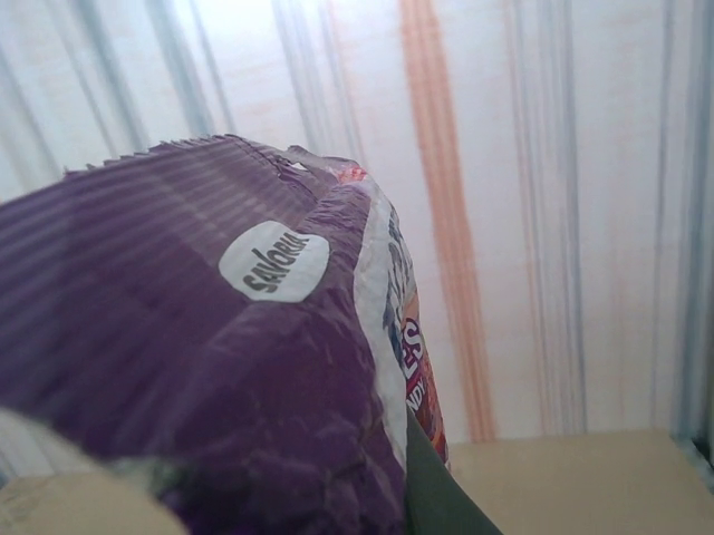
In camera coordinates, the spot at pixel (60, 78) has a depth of 0.51 m.
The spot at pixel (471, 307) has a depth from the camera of 0.56 m.
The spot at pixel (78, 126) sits 0.53 m from the camera.
